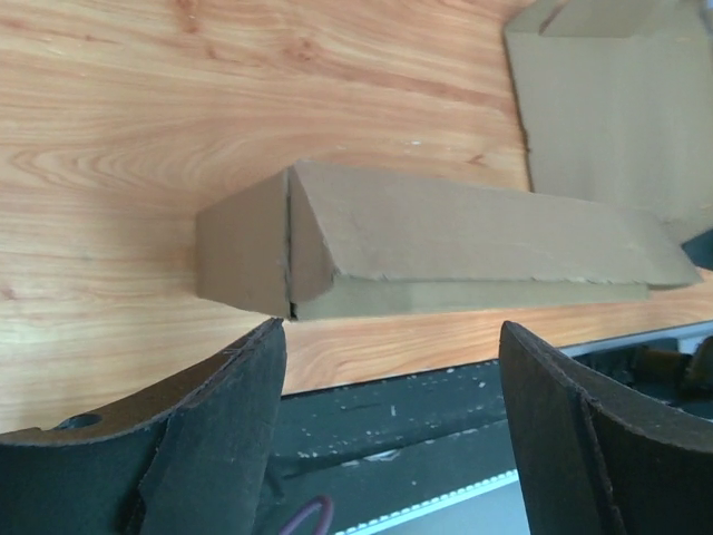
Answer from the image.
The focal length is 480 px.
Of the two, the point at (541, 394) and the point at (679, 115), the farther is the point at (679, 115).
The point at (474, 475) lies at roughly 462 millimeters from the camera.
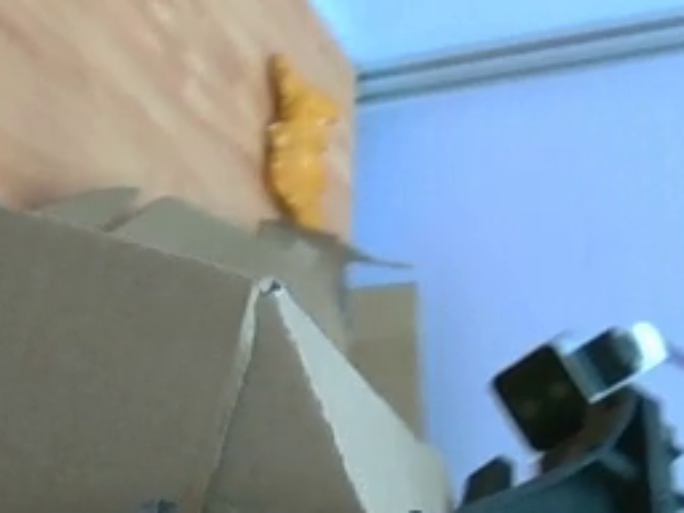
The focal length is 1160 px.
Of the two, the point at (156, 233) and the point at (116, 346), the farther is the point at (156, 233).
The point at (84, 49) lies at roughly 642 millimeters from the camera.
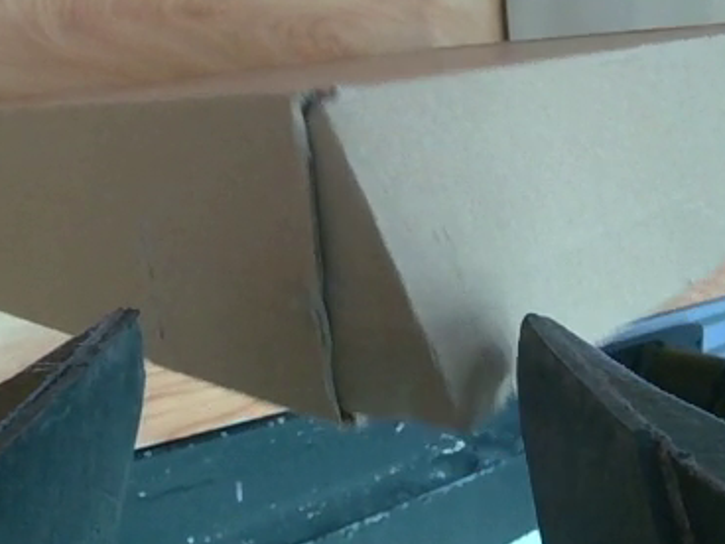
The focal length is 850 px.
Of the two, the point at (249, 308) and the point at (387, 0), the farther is the point at (387, 0).
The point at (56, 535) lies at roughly 101 millimeters from the camera.
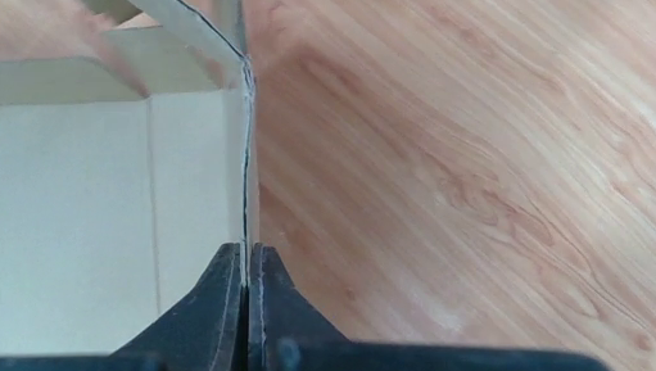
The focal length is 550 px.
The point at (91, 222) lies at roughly 361 millimeters from the camera.
